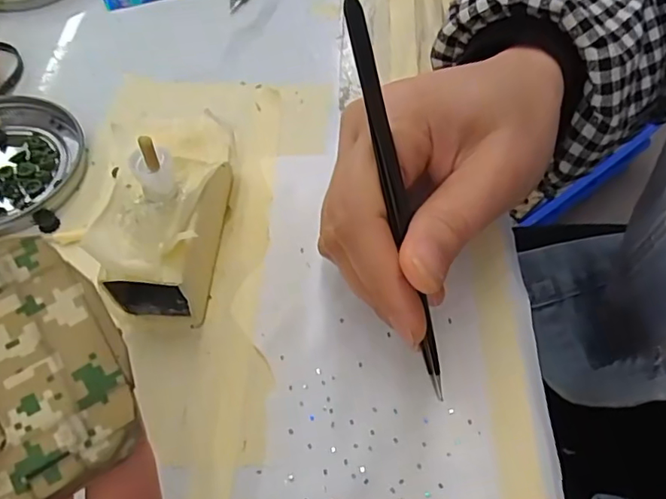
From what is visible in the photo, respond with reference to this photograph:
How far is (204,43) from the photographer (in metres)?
0.317

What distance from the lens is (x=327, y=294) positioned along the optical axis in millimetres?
217

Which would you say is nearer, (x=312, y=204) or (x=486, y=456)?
(x=486, y=456)

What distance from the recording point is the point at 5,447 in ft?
0.320

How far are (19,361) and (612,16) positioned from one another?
0.255m

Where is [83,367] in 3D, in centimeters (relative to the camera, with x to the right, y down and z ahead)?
(-4.7, 2.3, 10.4)

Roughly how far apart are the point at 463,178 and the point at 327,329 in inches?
3.05

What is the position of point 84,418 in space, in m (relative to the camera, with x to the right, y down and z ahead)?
(-0.046, 0.031, 0.100)

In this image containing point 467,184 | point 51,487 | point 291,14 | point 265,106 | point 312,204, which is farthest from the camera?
point 291,14

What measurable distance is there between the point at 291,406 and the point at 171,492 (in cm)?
4.8

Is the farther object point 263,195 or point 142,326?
point 263,195

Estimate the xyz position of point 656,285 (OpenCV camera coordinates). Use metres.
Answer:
(0.164, 0.019, 0.262)

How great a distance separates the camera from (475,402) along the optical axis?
19.1 cm

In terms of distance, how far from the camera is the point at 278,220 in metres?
0.240

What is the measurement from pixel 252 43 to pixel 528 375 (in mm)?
236

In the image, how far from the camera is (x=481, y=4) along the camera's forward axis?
9.39 inches

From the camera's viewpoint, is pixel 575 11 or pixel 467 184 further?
pixel 575 11

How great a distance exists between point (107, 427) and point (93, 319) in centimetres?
2.1

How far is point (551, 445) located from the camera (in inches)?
7.23

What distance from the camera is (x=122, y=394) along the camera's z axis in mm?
102

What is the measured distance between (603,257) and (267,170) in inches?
11.18

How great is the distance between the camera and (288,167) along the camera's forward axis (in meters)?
0.257

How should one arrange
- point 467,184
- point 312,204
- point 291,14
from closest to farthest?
point 467,184 → point 312,204 → point 291,14
